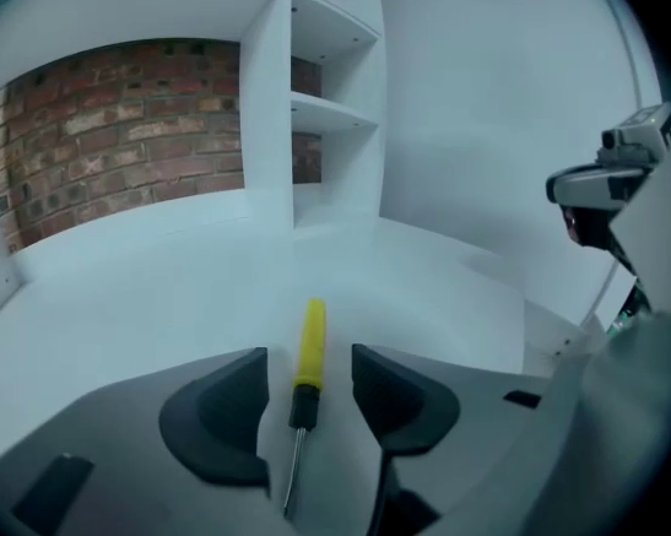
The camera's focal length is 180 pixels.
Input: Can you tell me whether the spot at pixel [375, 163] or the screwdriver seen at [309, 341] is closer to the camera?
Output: screwdriver seen at [309, 341]
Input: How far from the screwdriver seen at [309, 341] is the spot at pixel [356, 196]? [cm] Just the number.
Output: 48.3
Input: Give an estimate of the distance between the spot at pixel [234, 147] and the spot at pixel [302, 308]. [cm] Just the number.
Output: 52.7
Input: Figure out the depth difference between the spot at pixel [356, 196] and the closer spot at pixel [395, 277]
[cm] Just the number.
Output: 29.0
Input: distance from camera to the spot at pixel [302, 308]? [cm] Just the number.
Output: 17.1
